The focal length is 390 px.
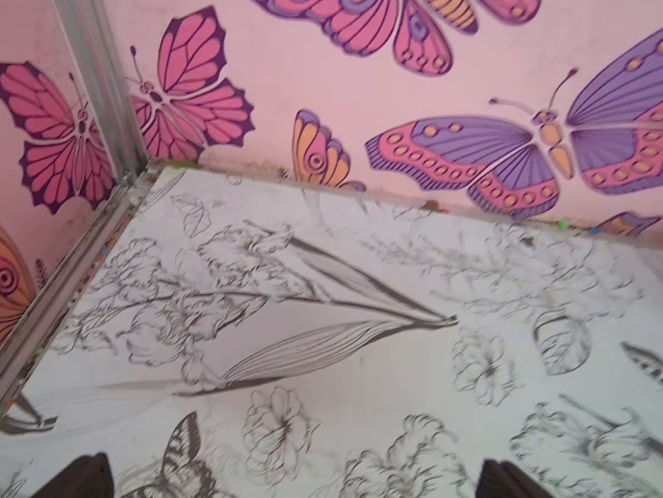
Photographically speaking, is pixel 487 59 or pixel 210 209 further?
pixel 210 209

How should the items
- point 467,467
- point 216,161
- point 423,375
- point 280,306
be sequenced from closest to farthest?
point 467,467 → point 423,375 → point 280,306 → point 216,161

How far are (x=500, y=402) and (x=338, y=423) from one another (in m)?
0.128

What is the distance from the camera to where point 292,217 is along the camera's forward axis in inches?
16.83

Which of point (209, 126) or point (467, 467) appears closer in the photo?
point (467, 467)

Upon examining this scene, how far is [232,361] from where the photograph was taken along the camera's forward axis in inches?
12.50

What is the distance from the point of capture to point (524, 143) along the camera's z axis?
1.321ft

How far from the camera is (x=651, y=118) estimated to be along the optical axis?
0.373m

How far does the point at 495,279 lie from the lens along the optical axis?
1.288 ft

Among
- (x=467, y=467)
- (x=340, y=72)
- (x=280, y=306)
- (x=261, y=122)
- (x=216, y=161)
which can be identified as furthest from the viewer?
(x=216, y=161)

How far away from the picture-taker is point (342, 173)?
0.453 meters

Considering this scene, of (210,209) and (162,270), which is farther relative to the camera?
(210,209)

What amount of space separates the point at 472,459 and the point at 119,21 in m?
0.469

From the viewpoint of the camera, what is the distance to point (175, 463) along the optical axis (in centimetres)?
26.6

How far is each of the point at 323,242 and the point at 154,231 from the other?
0.177m

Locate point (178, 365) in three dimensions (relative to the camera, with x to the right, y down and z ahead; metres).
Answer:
(-0.126, 0.089, 0.310)

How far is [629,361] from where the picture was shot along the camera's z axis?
34.9 cm

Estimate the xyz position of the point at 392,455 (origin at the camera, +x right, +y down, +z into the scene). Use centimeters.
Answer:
(4.2, 13.9, 28.3)

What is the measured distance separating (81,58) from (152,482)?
386mm

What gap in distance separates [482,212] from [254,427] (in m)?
0.324

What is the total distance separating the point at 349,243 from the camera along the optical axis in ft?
1.346

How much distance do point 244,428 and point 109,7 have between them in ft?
1.236

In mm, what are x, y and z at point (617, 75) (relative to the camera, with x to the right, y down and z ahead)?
(236, -135, 352)
